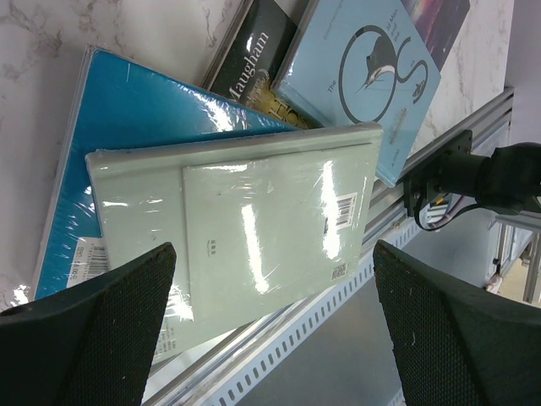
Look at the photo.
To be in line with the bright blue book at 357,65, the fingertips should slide 8 cm right.
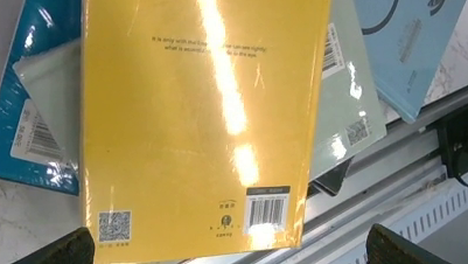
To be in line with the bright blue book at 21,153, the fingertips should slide 12 cm left.
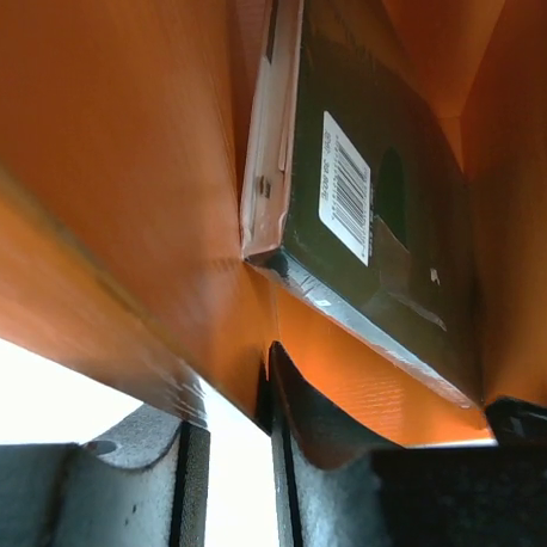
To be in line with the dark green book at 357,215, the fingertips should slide 4 cm right.
